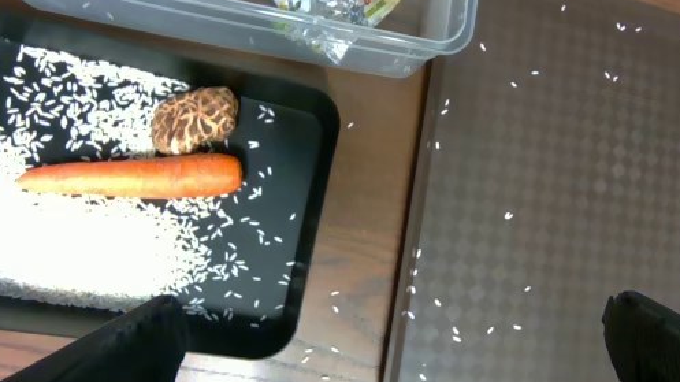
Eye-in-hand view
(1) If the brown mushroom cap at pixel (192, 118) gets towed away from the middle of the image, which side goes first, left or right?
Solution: left
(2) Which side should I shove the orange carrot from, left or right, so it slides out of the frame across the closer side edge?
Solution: right
